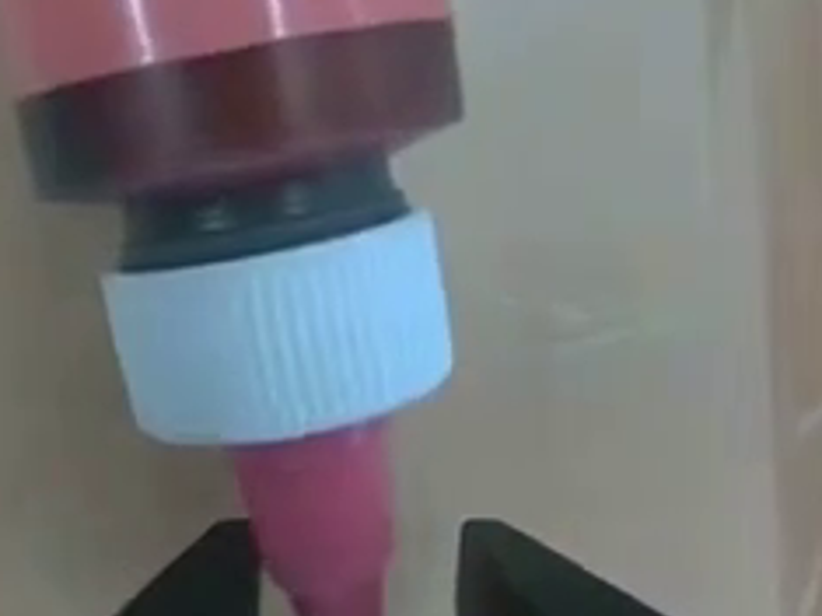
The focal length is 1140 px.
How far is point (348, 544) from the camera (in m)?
0.094
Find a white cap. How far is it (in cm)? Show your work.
Location: (285, 344)
Edge pixels: (124, 373), (446, 307)
Apparent span = √((446 − 124)² + (373 − 307)²) = 329 px
Physical span ≈ 2.6 cm
Depth = focal length × physical span ÷ apparent span = 1140 × 2.6 ÷ 329 = 9.0 cm
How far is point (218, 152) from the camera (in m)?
0.081
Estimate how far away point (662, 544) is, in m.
0.124
